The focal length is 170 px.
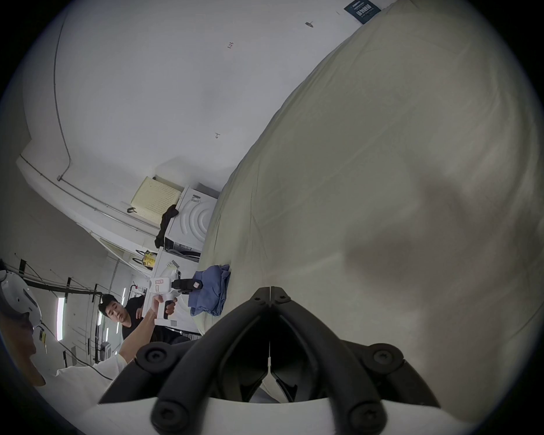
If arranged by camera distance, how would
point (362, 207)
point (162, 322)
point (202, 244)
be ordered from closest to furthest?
point (362, 207) → point (162, 322) → point (202, 244)

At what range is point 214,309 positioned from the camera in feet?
1.480

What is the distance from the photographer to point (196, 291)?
0.517 metres

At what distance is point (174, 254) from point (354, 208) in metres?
1.317

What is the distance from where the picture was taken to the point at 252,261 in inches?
14.91

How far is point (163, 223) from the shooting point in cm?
126.0

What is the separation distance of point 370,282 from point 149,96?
1.527 meters

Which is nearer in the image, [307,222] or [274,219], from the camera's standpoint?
[307,222]

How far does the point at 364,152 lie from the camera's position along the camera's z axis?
0.652 feet

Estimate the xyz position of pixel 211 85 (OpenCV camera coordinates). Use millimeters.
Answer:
(-374, -829, 772)

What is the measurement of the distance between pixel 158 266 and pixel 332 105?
136.7 centimetres

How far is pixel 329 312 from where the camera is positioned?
161 millimetres

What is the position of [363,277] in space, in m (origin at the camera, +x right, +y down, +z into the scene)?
(0.094, 0.061, 0.146)

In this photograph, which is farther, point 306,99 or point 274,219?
point 306,99

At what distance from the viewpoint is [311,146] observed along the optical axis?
0.332 metres

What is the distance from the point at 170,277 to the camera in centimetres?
50.9

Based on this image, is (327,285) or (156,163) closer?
(327,285)

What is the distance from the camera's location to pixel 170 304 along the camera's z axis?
48.2 cm

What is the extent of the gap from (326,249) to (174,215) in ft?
4.497

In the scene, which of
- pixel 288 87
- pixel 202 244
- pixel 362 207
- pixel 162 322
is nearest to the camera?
pixel 362 207

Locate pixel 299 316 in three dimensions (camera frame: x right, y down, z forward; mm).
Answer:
(13, 48, 70)

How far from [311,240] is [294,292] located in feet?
0.262

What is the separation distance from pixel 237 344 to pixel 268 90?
1110mm
